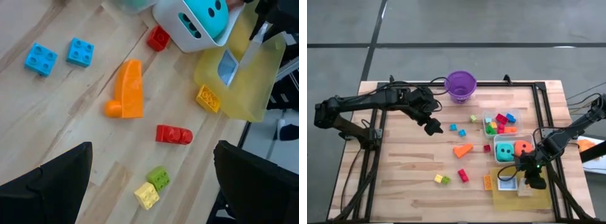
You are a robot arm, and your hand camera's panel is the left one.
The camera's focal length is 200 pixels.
Input: Give the horizontal offset in the image from the fingertips to the yellow block near (208, 98). Tell me briefly.
Output: Best guess: 14.5 cm to the right.
Input: You're trying to reach the orange wedge near (130, 90). Move left or right? Tell me briefly.
Output: Pretty sure it's left.
Input: left/right distance from the fingertips to the red block near (173, 134)
Tell me briefly.
Output: It's 5.9 cm to the right.
